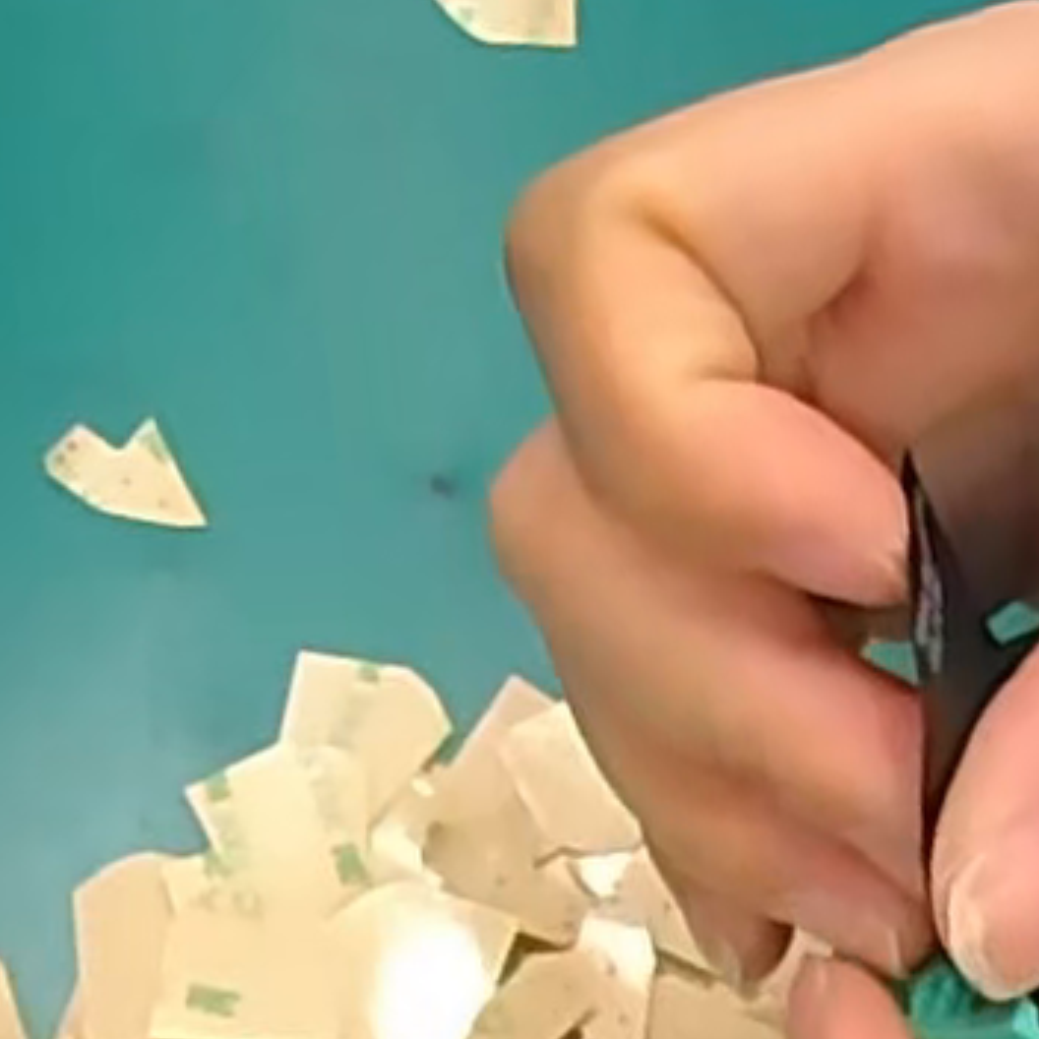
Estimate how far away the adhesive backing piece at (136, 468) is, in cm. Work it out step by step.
Endpoints: (46, 452), (206, 525)
Actual span ≈ 2.8 cm
Span in pixels = √((206 − 46)² + (525 − 452)²) = 176 px
Focal length ≈ 1990 px
Depth = focal length × actual span / span in pixels = 1990 × 2.8 / 176 = 31.7 cm
